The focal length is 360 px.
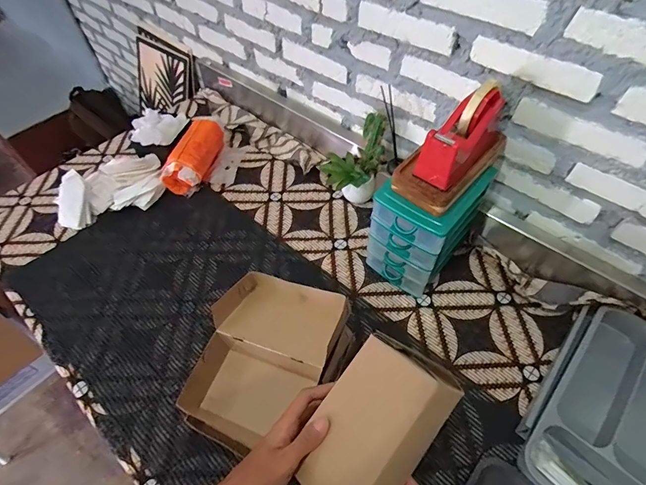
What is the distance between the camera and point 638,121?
1.590 feet

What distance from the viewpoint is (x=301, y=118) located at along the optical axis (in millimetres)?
995

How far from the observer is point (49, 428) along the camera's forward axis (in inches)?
51.61

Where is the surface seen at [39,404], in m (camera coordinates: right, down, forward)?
(-1.056, 0.604, 1.358)

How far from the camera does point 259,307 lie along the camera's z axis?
59.3 cm

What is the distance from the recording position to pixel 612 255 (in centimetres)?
62.3

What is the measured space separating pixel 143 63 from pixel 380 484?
139.0cm

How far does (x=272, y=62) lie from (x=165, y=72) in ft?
1.670

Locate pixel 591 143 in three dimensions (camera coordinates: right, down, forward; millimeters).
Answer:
(396, -146, 537)

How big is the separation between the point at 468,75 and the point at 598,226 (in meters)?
0.337

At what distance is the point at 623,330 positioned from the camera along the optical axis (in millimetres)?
656

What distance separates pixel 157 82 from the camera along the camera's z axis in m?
1.265

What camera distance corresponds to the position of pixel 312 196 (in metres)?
0.877

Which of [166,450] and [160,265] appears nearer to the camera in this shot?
[166,450]

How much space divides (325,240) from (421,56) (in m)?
0.392

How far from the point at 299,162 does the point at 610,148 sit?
0.596 m

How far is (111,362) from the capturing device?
638 millimetres

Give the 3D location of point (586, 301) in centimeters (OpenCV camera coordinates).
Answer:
(45.9, 10.3, 63.6)

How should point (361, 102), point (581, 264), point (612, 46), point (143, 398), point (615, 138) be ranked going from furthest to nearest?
point (361, 102) → point (581, 264) → point (143, 398) → point (615, 138) → point (612, 46)

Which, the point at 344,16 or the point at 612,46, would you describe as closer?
the point at 612,46

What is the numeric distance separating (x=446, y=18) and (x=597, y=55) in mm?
218

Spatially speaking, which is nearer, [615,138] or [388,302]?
[615,138]

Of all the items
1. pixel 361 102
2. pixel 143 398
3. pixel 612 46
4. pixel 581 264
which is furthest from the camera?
pixel 361 102
